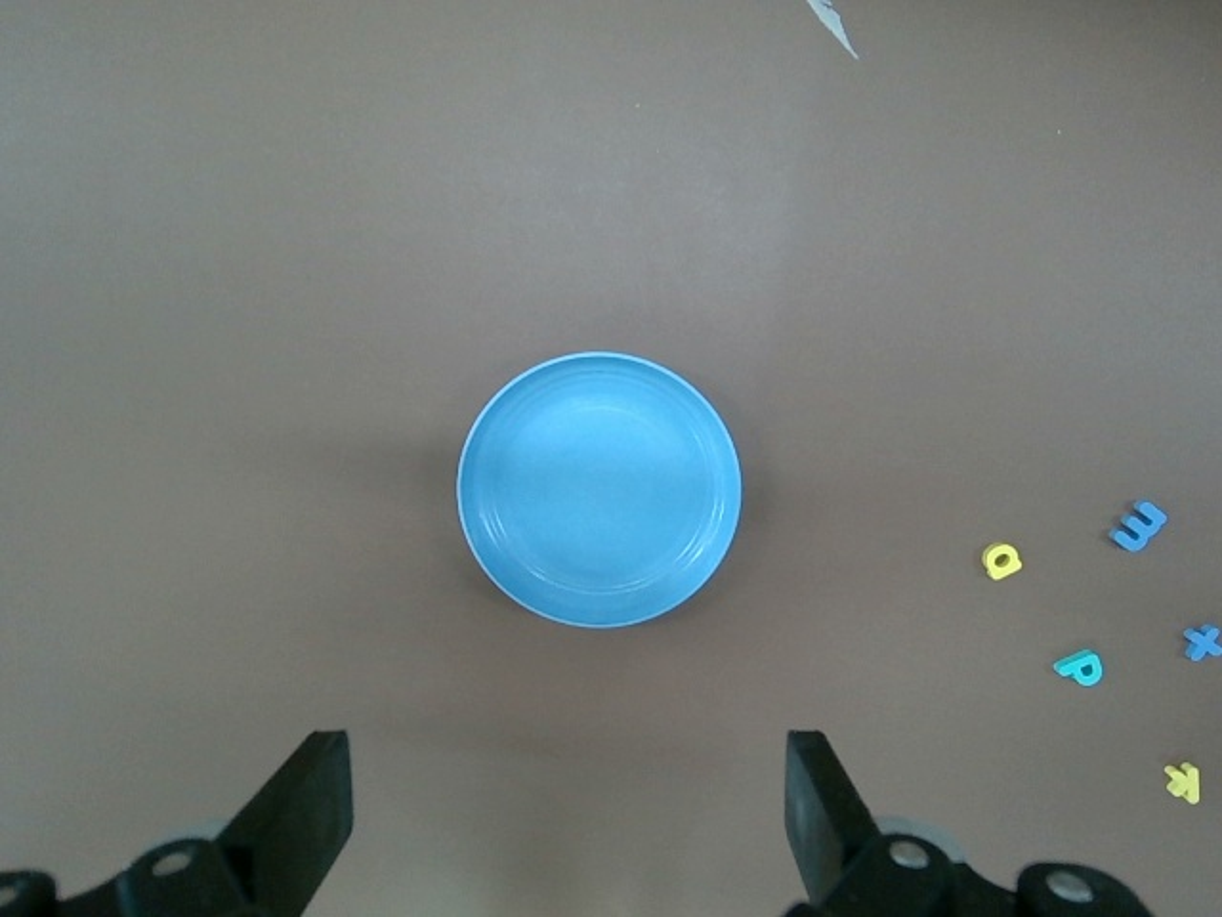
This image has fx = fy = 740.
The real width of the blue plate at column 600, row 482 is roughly 19.7 centimetres.
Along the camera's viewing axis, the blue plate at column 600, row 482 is 53.3 centimetres out.
